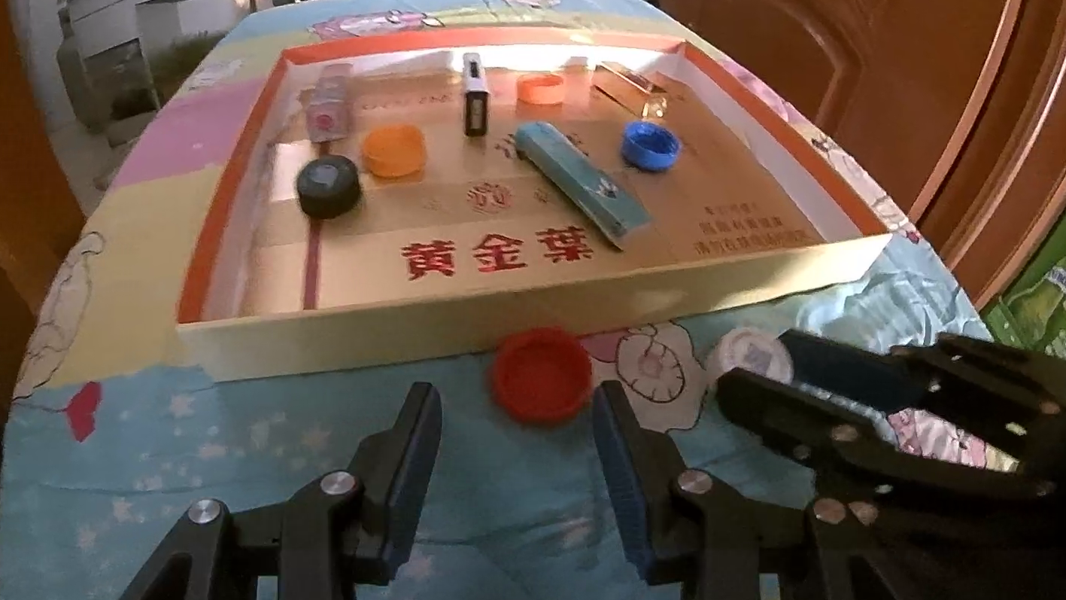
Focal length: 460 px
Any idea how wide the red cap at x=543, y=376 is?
approximately 33 millimeters
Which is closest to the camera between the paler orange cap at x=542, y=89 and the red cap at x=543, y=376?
the red cap
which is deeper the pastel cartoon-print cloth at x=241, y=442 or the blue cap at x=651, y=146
the blue cap
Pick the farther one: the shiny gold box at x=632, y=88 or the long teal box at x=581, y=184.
the shiny gold box
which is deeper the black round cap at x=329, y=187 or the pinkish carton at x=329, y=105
the pinkish carton
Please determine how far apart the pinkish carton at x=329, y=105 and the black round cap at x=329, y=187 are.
approximately 59 millimeters
